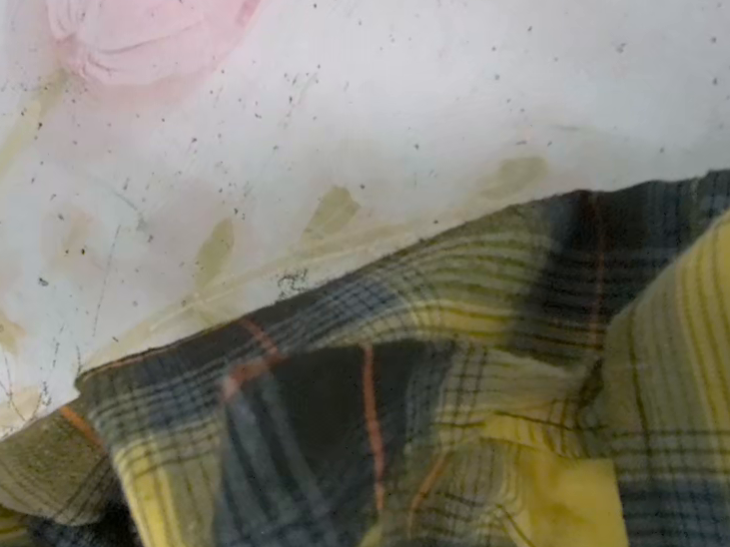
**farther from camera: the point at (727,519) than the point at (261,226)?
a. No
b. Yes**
a

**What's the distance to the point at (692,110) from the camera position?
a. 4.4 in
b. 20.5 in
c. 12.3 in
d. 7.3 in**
d

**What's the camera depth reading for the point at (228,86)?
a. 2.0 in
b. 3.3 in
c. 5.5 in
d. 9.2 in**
d

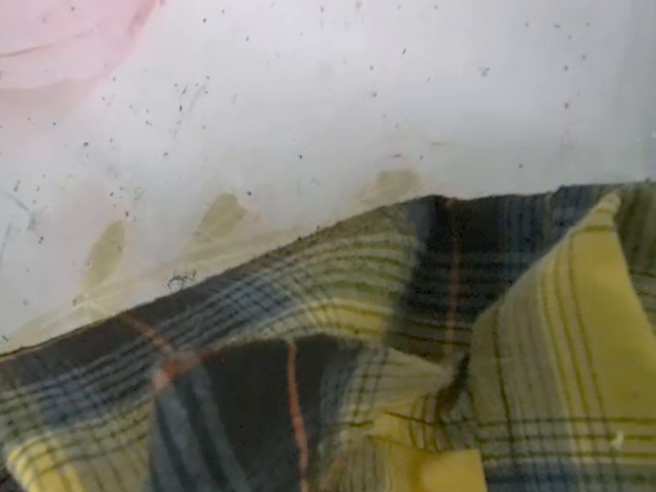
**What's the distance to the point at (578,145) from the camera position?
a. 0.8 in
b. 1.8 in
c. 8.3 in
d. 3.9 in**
c

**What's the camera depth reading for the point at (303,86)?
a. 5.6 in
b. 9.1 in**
b

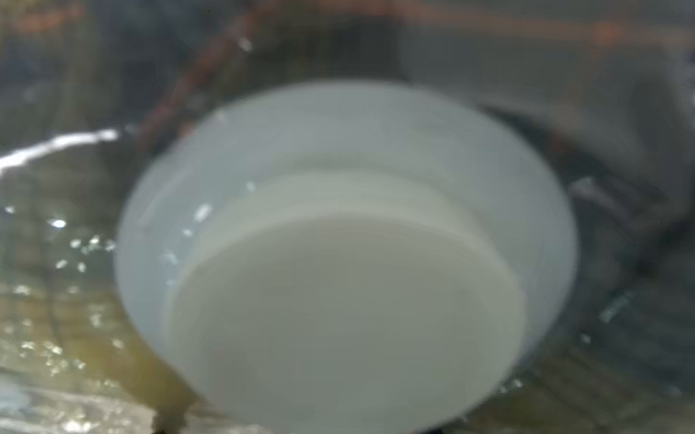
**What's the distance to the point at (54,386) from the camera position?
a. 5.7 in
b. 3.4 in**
b

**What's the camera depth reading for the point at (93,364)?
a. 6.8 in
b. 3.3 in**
b

